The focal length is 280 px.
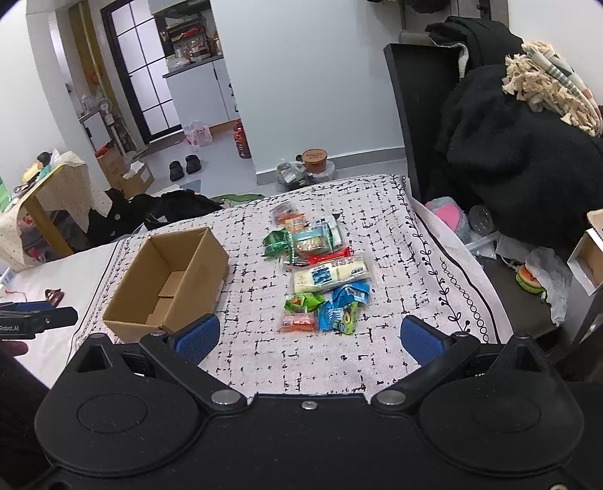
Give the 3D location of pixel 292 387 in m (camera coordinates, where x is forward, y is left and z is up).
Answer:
(0.335, 0.023, -0.182)

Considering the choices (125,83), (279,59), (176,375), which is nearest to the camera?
(176,375)

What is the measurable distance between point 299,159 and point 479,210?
1243 mm

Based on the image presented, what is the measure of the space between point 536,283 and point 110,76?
3.868 metres

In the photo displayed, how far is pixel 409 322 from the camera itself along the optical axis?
114 millimetres

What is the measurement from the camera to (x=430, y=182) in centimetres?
49.7

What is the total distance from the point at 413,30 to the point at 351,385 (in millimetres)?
1493

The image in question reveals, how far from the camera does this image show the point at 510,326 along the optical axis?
1.055 feet

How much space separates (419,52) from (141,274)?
2.283 feet

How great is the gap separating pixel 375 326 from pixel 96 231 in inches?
62.27

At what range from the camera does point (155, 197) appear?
5.428ft

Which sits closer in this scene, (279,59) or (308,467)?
(308,467)

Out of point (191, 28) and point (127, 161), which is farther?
point (127, 161)

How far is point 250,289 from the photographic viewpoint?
1.583 ft

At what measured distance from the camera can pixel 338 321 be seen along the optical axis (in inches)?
15.02

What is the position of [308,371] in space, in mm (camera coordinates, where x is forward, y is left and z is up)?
(347, 2, -164)

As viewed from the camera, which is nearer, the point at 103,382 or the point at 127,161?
the point at 103,382

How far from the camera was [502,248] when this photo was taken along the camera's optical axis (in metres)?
0.410

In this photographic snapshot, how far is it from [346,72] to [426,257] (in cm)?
128.1

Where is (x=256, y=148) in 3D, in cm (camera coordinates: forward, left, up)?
(154.6, 31.0, 57.7)

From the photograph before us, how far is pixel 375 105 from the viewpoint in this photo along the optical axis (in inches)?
55.69

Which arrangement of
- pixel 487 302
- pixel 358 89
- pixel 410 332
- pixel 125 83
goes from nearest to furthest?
1. pixel 410 332
2. pixel 487 302
3. pixel 358 89
4. pixel 125 83

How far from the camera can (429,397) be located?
53 millimetres
